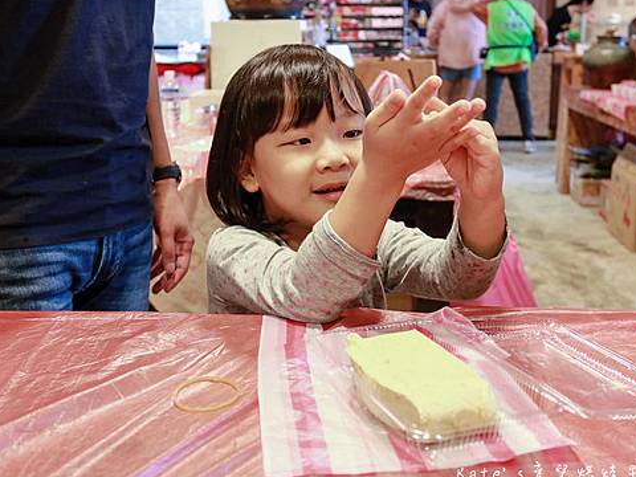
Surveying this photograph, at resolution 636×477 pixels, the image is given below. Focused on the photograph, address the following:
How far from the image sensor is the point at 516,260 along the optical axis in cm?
238

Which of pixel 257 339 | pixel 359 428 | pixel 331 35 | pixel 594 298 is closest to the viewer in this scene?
pixel 359 428

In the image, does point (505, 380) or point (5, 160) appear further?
point (5, 160)

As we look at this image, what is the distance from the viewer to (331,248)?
2.88ft

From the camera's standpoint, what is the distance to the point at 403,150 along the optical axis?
81 cm

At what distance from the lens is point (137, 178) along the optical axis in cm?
120

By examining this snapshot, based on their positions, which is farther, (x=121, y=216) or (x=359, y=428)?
(x=121, y=216)

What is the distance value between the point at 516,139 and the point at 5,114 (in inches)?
275

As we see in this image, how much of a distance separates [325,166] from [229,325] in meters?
0.32

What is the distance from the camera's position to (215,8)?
16.5ft

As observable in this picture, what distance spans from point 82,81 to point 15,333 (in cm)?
39

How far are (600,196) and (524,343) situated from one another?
4.31m

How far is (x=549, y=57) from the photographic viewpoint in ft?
24.1

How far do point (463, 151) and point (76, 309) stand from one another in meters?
0.62

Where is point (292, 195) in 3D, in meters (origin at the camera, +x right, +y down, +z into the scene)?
(-0.04, -0.06, 1.12)

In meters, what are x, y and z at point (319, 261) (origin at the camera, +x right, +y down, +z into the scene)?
(0.00, 0.03, 0.89)

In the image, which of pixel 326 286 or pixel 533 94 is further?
pixel 533 94

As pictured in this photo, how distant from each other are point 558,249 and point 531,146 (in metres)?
3.14

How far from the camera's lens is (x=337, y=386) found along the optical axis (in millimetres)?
680

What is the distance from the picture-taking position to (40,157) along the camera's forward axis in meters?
1.06

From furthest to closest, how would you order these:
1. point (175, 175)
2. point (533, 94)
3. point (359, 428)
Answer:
point (533, 94)
point (175, 175)
point (359, 428)

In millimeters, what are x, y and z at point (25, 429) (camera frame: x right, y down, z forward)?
(-223, 146, 627)

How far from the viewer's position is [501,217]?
1009mm
